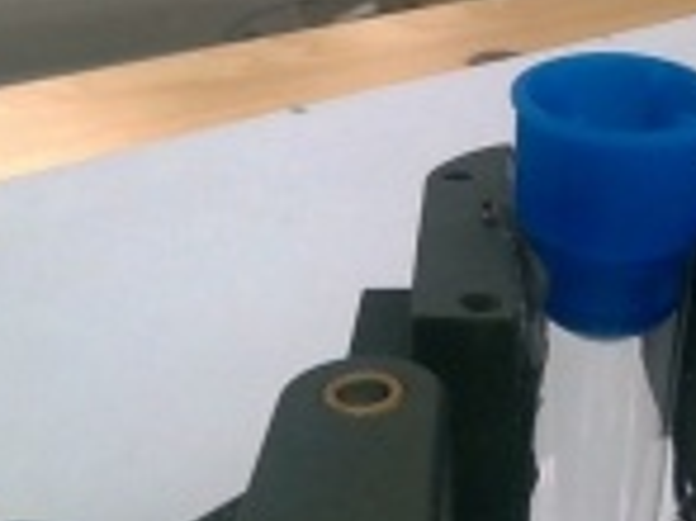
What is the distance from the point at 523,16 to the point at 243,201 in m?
0.283

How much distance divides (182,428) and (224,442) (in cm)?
1.4

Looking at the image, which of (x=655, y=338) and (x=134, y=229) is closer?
(x=655, y=338)

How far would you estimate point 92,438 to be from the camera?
0.306 m

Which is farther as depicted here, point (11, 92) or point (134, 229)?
point (11, 92)

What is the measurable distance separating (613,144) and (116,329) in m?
0.279

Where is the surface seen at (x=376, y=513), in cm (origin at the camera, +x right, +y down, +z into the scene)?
(0.2, 1.5, 6.2)

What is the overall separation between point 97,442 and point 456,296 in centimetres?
24.2

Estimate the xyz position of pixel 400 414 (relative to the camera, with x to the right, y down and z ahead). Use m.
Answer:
(0.004, 0.011, 0.072)

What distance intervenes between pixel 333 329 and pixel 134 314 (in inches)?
2.56

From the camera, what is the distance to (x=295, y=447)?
0.069 meters

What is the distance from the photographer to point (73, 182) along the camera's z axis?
407 millimetres

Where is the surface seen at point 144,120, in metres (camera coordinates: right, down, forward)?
(-0.090, -0.064, 0.478)

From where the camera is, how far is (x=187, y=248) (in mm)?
380

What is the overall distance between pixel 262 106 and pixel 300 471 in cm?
44.2

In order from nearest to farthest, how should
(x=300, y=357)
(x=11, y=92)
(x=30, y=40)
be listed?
1. (x=300, y=357)
2. (x=11, y=92)
3. (x=30, y=40)

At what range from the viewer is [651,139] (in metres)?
0.083

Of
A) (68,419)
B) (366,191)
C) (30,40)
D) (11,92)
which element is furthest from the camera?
(30,40)

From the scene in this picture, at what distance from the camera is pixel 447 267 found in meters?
0.087

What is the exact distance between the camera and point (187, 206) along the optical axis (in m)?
0.399

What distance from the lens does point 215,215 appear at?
0.397 metres

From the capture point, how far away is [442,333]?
0.080 meters

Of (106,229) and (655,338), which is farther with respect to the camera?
(106,229)
